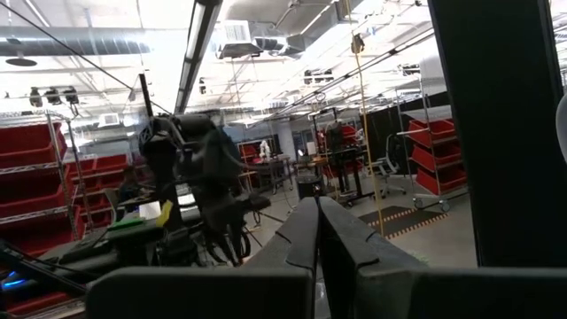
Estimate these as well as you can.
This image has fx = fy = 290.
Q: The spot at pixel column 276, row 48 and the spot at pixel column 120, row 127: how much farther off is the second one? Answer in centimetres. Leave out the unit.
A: 66
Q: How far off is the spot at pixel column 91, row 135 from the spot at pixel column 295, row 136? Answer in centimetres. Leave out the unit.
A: 360
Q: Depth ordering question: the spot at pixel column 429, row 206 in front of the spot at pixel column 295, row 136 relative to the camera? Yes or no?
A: Yes.
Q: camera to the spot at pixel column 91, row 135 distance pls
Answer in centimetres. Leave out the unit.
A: 479
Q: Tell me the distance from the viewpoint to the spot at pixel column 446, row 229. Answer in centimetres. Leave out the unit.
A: 342
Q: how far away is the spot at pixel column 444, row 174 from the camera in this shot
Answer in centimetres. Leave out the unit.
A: 430
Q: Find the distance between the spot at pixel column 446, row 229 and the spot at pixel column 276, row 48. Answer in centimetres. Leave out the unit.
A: 332
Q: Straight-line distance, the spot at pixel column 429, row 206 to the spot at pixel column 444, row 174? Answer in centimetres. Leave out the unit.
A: 54
